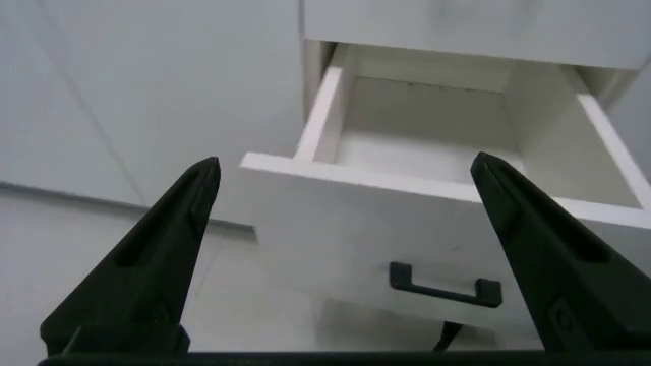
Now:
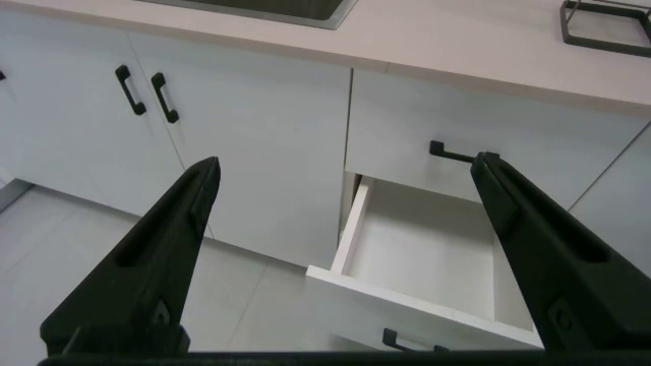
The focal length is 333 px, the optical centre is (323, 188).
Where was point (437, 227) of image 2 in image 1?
[444, 138]
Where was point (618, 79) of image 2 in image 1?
out of view
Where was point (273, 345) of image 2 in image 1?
[237, 335]
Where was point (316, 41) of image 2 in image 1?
out of view
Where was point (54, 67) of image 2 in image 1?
out of view
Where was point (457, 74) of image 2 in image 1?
out of view
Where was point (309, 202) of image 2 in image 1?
[261, 113]
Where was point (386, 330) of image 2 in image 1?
[393, 265]
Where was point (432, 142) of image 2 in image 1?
out of view
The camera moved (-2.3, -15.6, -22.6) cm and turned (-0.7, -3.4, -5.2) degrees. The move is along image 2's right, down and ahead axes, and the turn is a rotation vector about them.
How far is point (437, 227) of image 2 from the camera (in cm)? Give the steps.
Same point in image 1: (444, 138)
Lens distortion: small
Corrected for the turn = (444, 138) rotated by (0.7, 3.4, 5.2) degrees = (471, 145)
Parallax in y = 145 - 227 = -82 px
Pixels from centre = 145 - 188 = -43 px
Depth = (focal length * move down - pixels from centre * move ahead) / parallax = (333 * (-15.6) - (-43) * (-22.6)) / (-82) = (-5194.8 - 971.8) / (-82) = -6166.6 / (-82) = 75.2 cm
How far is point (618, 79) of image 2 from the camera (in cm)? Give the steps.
Same point in image 1: out of view, so can't triangulate
Estimated depth: about 41.9 cm
